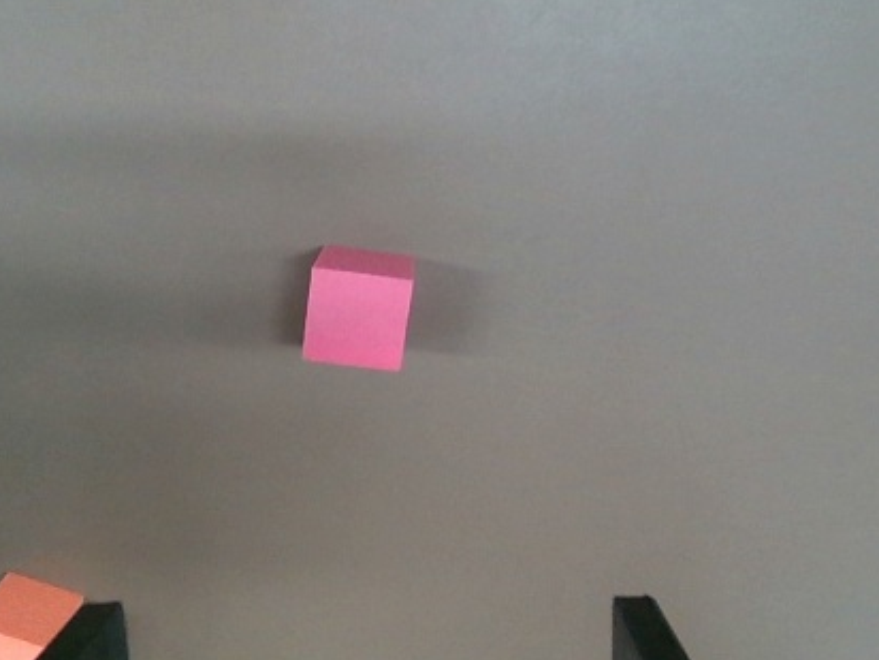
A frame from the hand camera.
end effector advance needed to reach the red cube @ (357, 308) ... 33.4 centimeters
